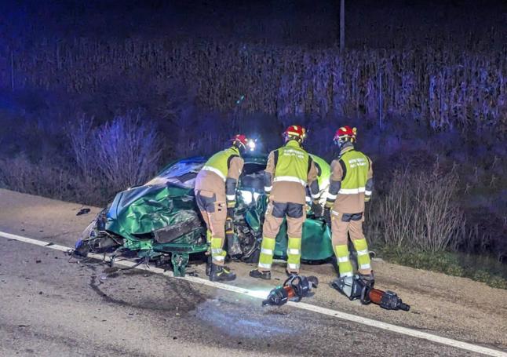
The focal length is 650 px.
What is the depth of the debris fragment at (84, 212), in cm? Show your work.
Endpoints: (76, 213), (90, 209)
Physical size ~ 24.6 cm
Size in pixels = sqrt((90 - 76)**2 + (213 - 209)**2) = 15 px
Distance = focal length * physical size / size in pixels = 650 * 24.6 / 15 = 1066.0 cm
